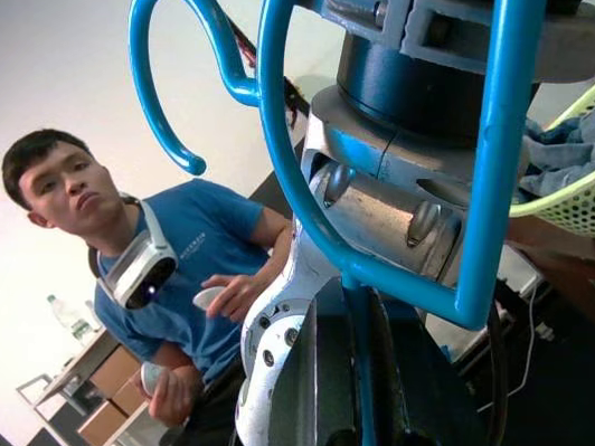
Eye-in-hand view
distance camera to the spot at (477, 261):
0.069 metres
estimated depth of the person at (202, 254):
1.014 metres
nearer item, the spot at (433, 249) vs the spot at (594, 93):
The spot at (433, 249)
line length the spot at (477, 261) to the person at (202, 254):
0.976 metres
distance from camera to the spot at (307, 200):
0.088 metres
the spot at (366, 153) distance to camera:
0.108 metres
